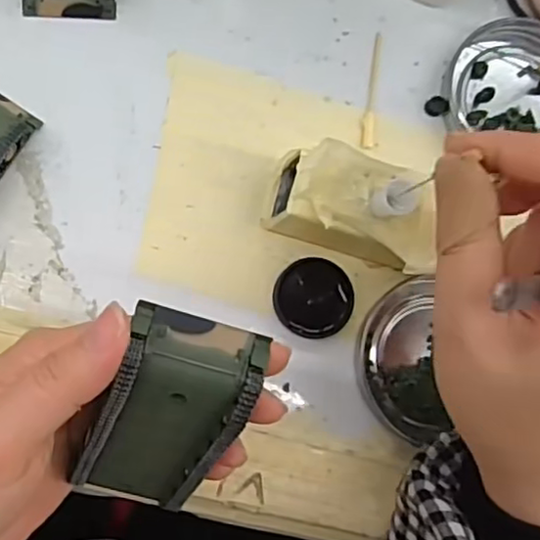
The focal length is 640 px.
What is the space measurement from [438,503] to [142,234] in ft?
0.527

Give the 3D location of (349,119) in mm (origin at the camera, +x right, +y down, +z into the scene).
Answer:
(35, -72, 323)

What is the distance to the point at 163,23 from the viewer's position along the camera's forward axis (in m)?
0.299

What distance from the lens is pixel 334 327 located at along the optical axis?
298 millimetres

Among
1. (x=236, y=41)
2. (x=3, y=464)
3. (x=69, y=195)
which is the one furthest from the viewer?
(x=236, y=41)

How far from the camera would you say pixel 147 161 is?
0.288 meters

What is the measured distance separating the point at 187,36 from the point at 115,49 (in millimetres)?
35

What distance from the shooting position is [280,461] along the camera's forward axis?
289 mm

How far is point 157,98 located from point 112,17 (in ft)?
0.144

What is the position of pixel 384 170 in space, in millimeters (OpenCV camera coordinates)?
(45, -42, 286)

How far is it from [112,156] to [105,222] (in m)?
0.031

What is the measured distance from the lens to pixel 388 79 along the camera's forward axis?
0.332 metres

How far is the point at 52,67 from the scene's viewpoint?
0.282 meters

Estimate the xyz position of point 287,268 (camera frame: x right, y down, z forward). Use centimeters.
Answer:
(0.6, -0.1, 30.0)

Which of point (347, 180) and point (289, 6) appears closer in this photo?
point (347, 180)

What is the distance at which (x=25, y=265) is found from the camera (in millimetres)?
265

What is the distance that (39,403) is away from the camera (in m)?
0.173

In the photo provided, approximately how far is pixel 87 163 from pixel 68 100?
3.1 centimetres

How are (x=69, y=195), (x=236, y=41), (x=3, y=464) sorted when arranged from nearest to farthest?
(x=3, y=464), (x=69, y=195), (x=236, y=41)

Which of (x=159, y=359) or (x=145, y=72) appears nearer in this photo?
(x=159, y=359)

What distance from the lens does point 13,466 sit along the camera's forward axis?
0.177 metres

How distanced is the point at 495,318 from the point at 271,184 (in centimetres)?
11.9
